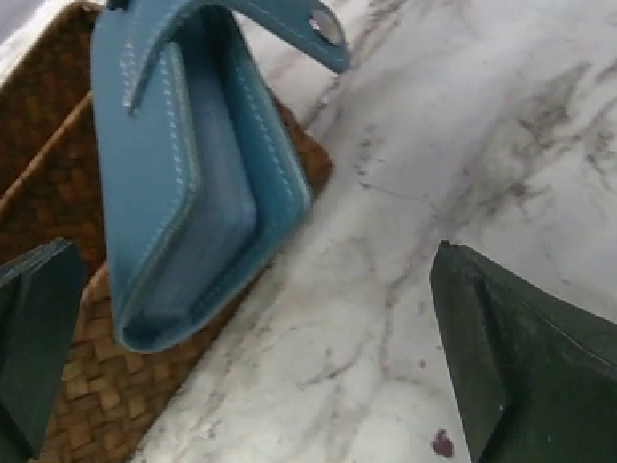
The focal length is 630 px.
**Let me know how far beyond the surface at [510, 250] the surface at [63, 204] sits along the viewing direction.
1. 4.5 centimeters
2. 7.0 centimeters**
2.

